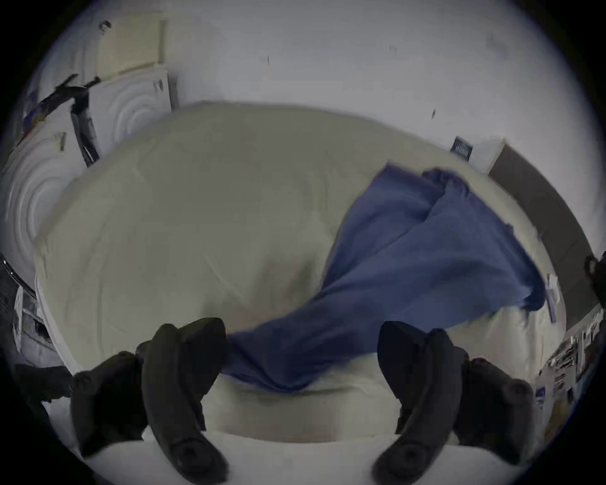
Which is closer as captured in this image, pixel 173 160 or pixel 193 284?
pixel 193 284

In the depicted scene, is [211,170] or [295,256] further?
[211,170]

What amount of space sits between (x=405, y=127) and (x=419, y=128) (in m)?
0.091

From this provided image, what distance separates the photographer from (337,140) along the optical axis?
38.3 centimetres

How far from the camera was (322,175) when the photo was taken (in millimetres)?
262

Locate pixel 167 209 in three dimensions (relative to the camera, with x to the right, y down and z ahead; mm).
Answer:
(-176, -43, 186)

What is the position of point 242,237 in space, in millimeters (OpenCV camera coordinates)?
(-62, -5, 175)

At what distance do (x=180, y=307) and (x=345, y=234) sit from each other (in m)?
0.173

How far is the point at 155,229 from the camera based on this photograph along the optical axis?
16.6 cm

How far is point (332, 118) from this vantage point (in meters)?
0.567

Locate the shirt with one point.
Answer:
(409,255)

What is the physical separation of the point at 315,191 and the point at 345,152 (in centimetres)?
17.2

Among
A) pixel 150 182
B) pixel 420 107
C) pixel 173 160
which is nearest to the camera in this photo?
pixel 150 182

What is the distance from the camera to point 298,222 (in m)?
0.196

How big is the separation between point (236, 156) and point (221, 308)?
257 millimetres

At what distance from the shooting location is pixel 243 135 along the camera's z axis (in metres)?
0.341

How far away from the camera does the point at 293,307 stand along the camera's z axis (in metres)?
0.139

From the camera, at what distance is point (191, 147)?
298mm
